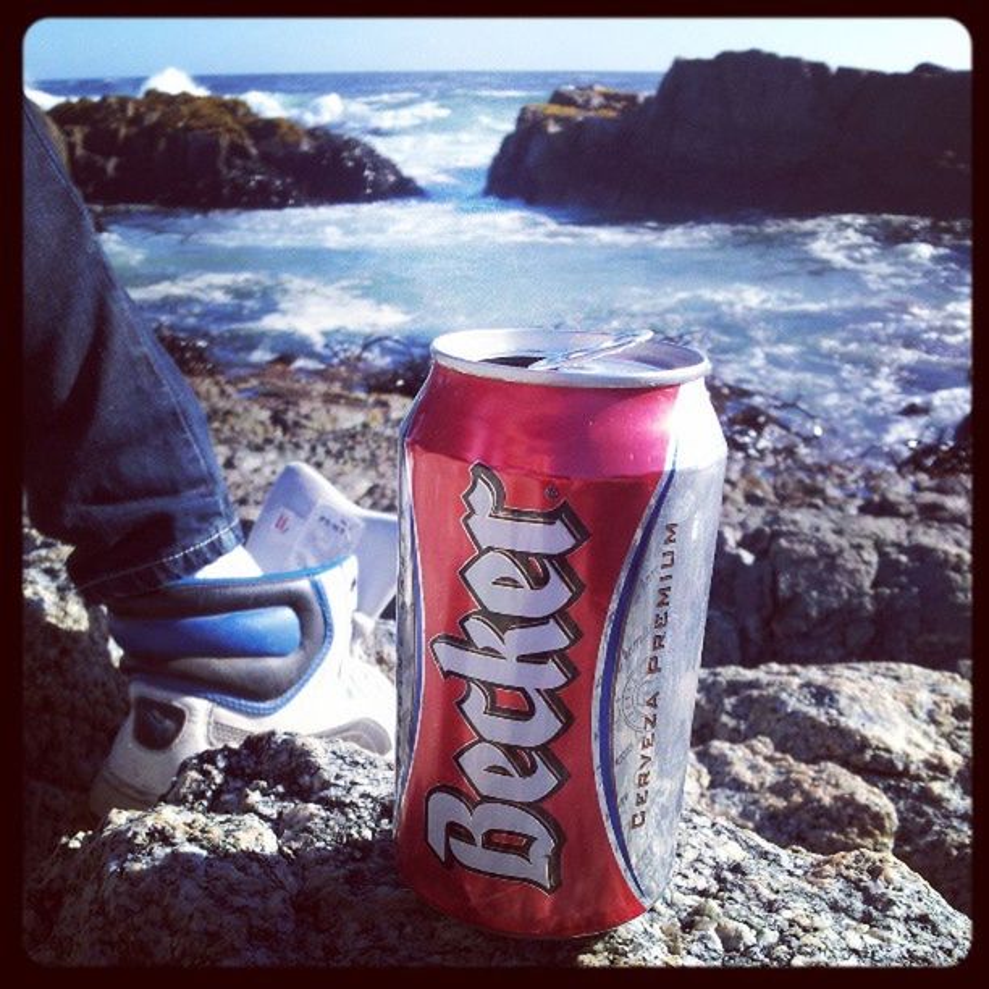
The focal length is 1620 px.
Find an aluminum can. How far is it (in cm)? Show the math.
Pixel: (550, 621)
Endpoints: (530, 936), (569, 335)
Apparent span = √((569 - 530)² + (936 - 335)²) = 602 px
True span ≈ 12.2 cm
Depth = focal length × true span / apparent span = 1620 × 12.2 / 602 = 32.8 cm
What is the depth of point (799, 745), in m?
0.47
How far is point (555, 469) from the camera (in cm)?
31.8
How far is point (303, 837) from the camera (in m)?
0.37
